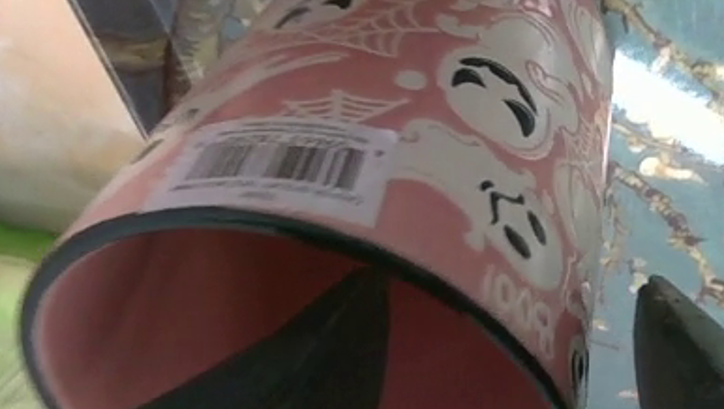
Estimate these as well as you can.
estimated depth of the pink ghost-print mug seen at (447,154): 116 mm
point (687,59) distance to camera: 193 mm
point (293,177) vs point (284,12) closest: Point (293,177)
true distance the pink ghost-print mug seen at (447,154) to point (499,96): 22 mm
larger camera distance point (499,96) or point (220,314): Point (220,314)
distance from camera to point (190,181): 109 mm
real distance point (475,181) to point (687,59): 107 mm
